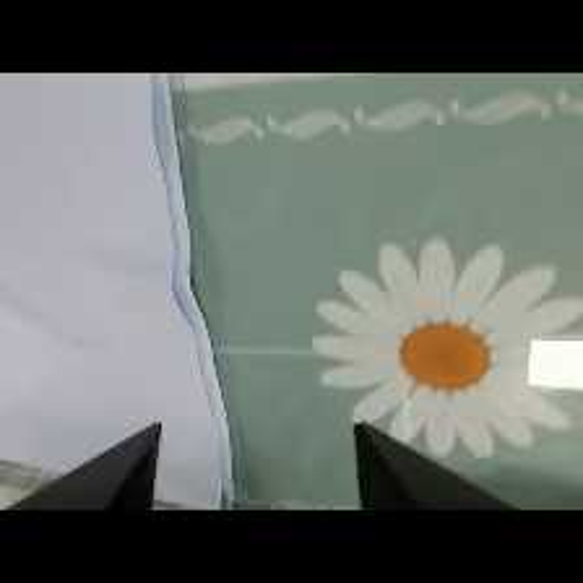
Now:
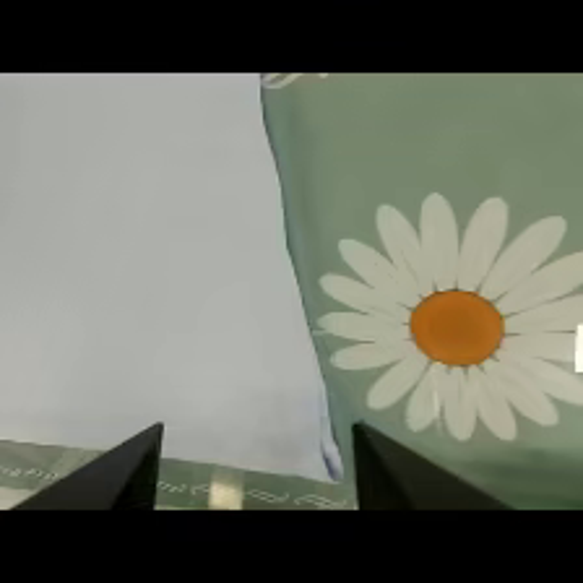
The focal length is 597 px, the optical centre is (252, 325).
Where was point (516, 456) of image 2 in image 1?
[489, 471]
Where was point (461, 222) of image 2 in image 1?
[459, 265]
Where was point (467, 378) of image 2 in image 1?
[450, 401]
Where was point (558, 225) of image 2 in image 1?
[547, 274]
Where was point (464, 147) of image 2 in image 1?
[468, 196]
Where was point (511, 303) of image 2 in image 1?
[498, 337]
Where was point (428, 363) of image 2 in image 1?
[414, 385]
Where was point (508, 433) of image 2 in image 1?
[486, 451]
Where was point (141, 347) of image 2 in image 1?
[134, 356]
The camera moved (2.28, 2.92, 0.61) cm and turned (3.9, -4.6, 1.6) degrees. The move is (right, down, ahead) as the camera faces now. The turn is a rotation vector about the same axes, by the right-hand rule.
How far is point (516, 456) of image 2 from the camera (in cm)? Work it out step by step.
In image 1: (489, 471)
Lens distortion: small
With the camera's turn undone = (489, 471) rotated by (-3.9, 4.6, -1.6) degrees = (557, 513)
Shift in y = 513 - 456 = 57 px
Pixels from centre = 513 - 325 = 188 px
Depth = (focal length * move down - pixels from centre * move ahead) / shift = (597 * 2.92 - 188 * 0.61) / 57 = (1743.24 - 114.68) / 57 = 1628.56 / 57 = 28.6 cm
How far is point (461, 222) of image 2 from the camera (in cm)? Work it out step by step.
In image 1: (459, 265)
Lens distortion: small
With the camera's turn undone = (459, 265) rotated by (-3.9, 4.6, -1.6) degrees = (512, 298)
Shift in y = 298 - 222 = 76 px
Pixels from centre = 298 - 325 = -27 px
Depth = (focal length * move down - pixels from centre * move ahead) / shift = (597 * 2.92 - (-27) * 0.61) / 76 = (1743.24 - (-16.47)) / 76 = 1759.71 / 76 = 23.2 cm
